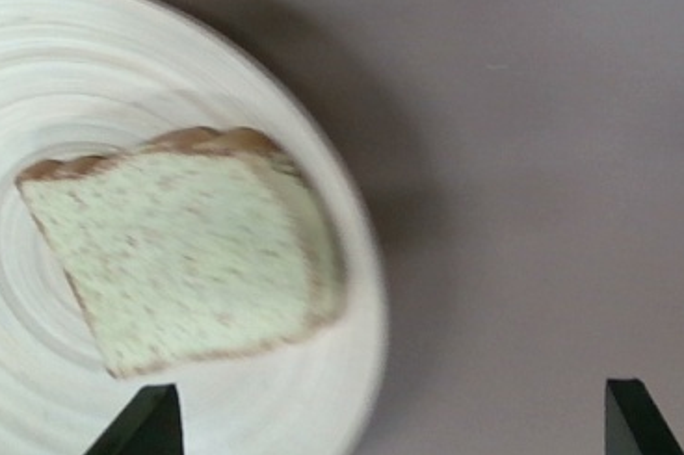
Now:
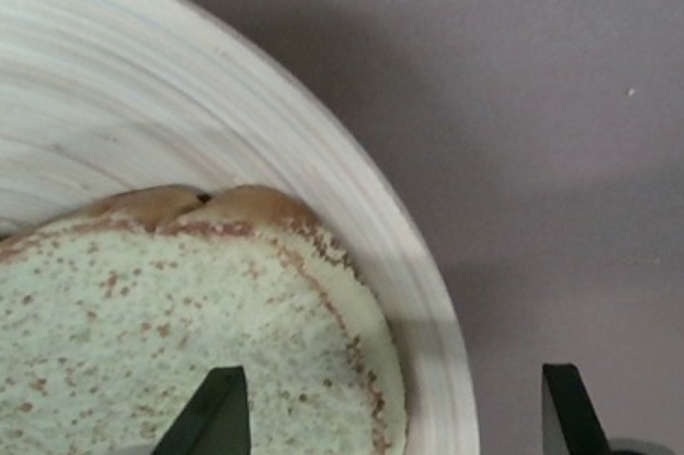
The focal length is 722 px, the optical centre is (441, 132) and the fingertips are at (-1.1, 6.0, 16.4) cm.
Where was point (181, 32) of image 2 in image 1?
[193, 38]
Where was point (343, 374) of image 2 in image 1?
[290, 239]
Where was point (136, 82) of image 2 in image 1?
[173, 66]
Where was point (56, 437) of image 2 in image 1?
[142, 273]
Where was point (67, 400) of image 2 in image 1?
[147, 251]
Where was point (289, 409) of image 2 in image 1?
[263, 259]
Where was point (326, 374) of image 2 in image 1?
[281, 239]
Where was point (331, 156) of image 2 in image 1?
[284, 112]
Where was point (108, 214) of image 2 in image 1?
[161, 143]
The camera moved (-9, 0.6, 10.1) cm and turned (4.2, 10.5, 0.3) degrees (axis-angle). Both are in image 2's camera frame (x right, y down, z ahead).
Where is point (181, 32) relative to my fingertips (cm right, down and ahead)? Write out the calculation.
Match in image 1: (193, 38)
Lens distortion: small
Corrected for the turn = (193, 38) rotated by (-4.2, -10.5, -0.3) degrees = (35, 88)
Shift in x = 35 - 181 = -146 px
Pixels from centre = 35 - 441 = -406 px
Depth = (focal length * move right - pixels from centre * move ahead) / shift = (722 * (-9) - (-406) * 10.1) / (-146) = (-6498 - (-4100.6)) / (-146) = -2397.4 / (-146) = 16.4 cm
Right of the camera = (x - centre x) * depth / focal length = (181 - 441) * 16.4 / 722 = -5.9 cm
Down from the camera = (y - centre y) * depth / focal length = (32 - 132) * 16.4 / 722 = -2.3 cm
From the fingertips = (right, down, depth) - fingertips = (-5.9, -2.3, 16.4) - (-1.1, 6.0, 16.4) = (-4.8, -8.3, 0.0) cm
Is that point where the fingertips would close? no
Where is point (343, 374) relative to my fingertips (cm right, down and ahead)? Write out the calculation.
Match in image 1: (290, 239)
Lens distortion: small
Corrected for the turn = (290, 239) rotated by (-4.2, -10.5, -0.3) degrees = (142, 303)
Shift in x = 142 - 343 = -201 px
Pixels from centre = 142 - 441 = -299 px
Depth = (focal length * move right - pixels from centre * move ahead) / shift = (722 * (-9) - (-299) * 10.1) / (-201) = (-6498 - (-3019.9)) / (-201) = -3478.1 / (-201) = 17.3 cm
Right of the camera = (x - centre x) * depth / focal length = (343 - 441) * 17.3 / 722 = -2.3 cm
Down from the camera = (y - centre y) * depth / focal length = (374 - 132) * 17.3 / 722 = 5.8 cm
From the fingertips = (right, down, depth) - fingertips = (-2.3, 5.8, 17.3) - (-1.1, 6.0, 16.4) = (-1.2, -0.2, 0.9) cm
Is that point where the fingertips would close? maybe
